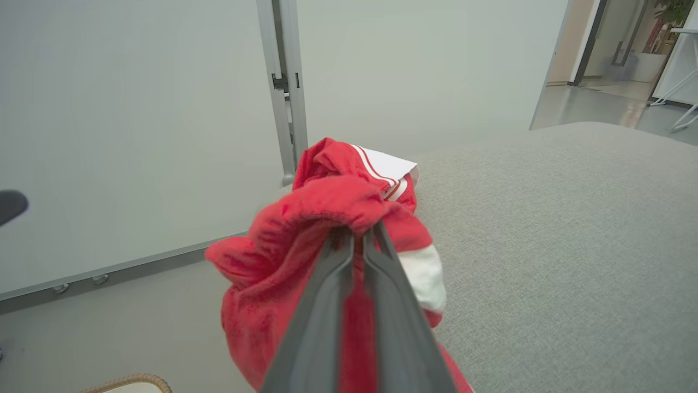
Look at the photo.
The z-distance from the camera to the grey seat at column 572, row 245 is 0.307 metres.
The distance from the camera to the basket at column 128, row 380 is 0.382 metres.
A straight line from the grey seat at column 572, row 245 to the basket at column 128, row 380 would be 0.634 metres long.
When the surface at column 500, row 70 and the grey metal post at column 293, row 102 are compared by distance to the camera, the closer is the grey metal post at column 293, row 102.
Of the surface at column 73, row 309 and the surface at column 483, row 292, the shallower in depth is the surface at column 483, row 292.
The distance from the camera to the surface at column 399, row 122 comes out to 0.840 metres.
Between the surface at column 626, row 181 and the surface at column 498, row 146, the one closer to the camera is the surface at column 626, row 181.
A string stretched from the surface at column 399, row 122 to the surface at column 500, row 70 would measure 0.404 metres.
